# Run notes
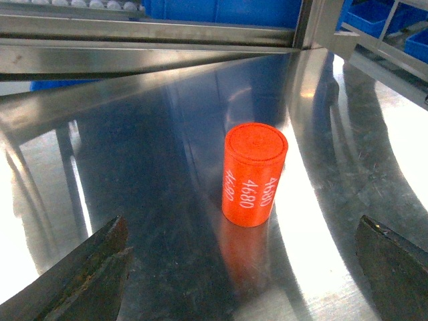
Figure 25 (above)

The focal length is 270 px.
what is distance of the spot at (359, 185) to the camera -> I'd estimate 0.295 m.
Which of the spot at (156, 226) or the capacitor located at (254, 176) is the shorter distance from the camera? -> That's the capacitor located at (254, 176).
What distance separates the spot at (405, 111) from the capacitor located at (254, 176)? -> approx 0.353 m
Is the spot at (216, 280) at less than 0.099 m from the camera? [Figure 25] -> no
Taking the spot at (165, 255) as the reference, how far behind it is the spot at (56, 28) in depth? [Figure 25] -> 0.202 m behind.
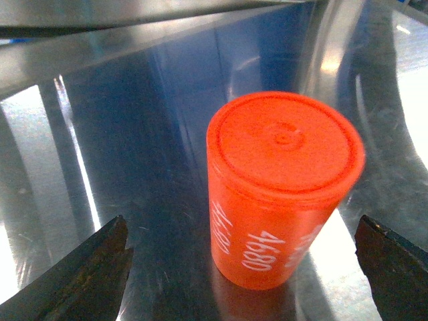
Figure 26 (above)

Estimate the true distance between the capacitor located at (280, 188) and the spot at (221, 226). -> Somewhere around 0.035 m.
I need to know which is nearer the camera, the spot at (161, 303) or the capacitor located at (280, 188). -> The capacitor located at (280, 188) sits closer.
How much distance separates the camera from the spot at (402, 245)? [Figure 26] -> Somewhere near 0.080 m.
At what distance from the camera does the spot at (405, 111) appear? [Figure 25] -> 0.417 m.
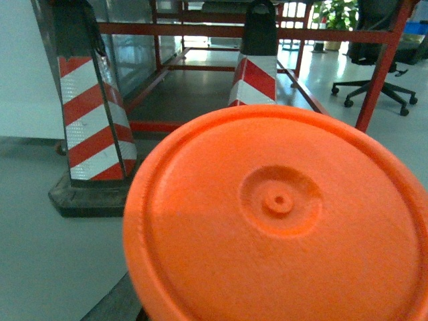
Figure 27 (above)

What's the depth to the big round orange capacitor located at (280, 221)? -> It's roughly 0.078 m from the lens.
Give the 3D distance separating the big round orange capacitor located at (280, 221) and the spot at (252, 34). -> About 0.833 m, straight-line.
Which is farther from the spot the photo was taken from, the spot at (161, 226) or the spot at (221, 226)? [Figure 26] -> The spot at (161, 226), it's more distant.
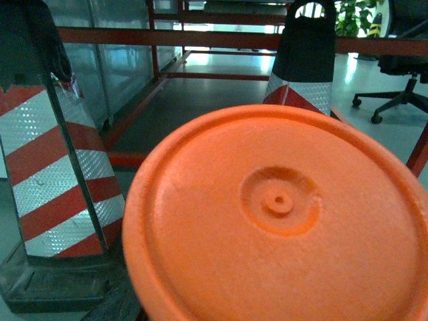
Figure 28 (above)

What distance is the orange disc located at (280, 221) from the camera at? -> About 0.078 m.
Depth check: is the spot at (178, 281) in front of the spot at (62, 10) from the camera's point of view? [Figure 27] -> yes
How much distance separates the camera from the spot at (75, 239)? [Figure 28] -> Its depth is about 0.632 m.
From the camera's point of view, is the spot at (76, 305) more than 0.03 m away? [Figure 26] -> yes
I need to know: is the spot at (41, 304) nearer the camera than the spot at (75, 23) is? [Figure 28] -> yes
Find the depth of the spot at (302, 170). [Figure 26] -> It's 0.073 m away.
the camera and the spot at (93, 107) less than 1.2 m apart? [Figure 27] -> yes
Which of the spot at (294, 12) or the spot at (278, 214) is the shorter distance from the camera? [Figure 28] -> The spot at (278, 214) is the nearer one.
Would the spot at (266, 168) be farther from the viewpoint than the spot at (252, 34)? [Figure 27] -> no
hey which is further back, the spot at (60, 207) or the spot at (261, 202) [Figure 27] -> The spot at (60, 207) sits farther back.
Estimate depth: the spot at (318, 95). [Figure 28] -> Its depth is about 0.556 m.
